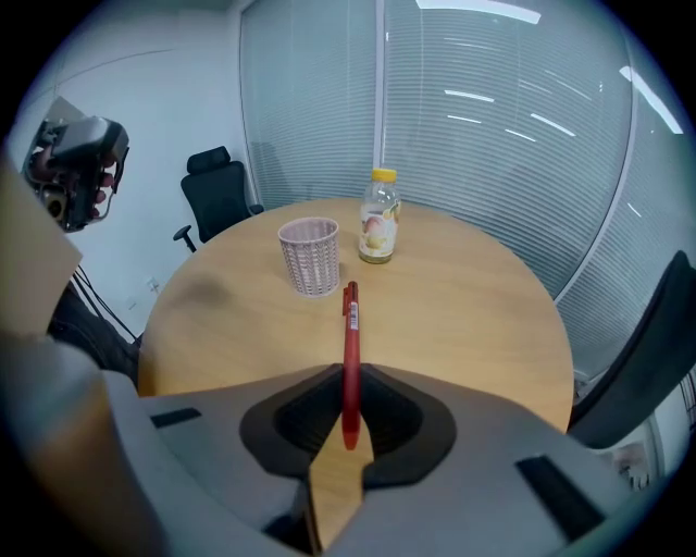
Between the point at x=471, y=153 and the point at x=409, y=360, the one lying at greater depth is the point at x=471, y=153.
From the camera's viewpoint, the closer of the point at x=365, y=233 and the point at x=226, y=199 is the point at x=365, y=233.
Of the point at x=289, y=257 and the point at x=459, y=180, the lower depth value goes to the point at x=289, y=257.
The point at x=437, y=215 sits 60 centimeters from the camera.
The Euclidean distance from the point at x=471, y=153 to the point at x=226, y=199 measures 157 centimeters.
